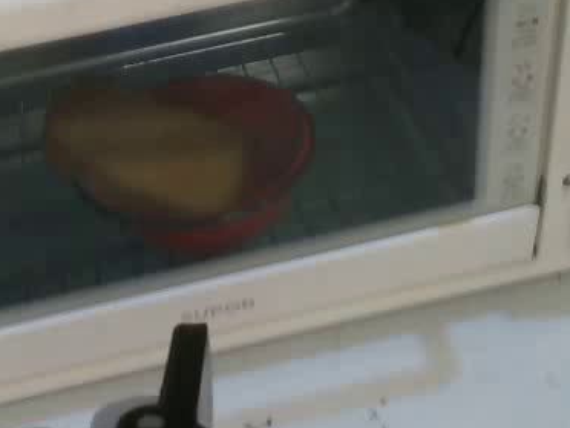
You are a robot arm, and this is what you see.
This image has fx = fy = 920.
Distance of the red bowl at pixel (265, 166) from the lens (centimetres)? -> 50.8 cm.
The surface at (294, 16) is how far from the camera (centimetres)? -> 45.5 cm.
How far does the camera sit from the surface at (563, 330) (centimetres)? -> 55.9 cm.
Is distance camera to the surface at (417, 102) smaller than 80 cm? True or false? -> True.
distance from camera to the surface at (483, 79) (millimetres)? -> 494 mm.
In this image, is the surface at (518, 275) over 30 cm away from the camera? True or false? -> True.
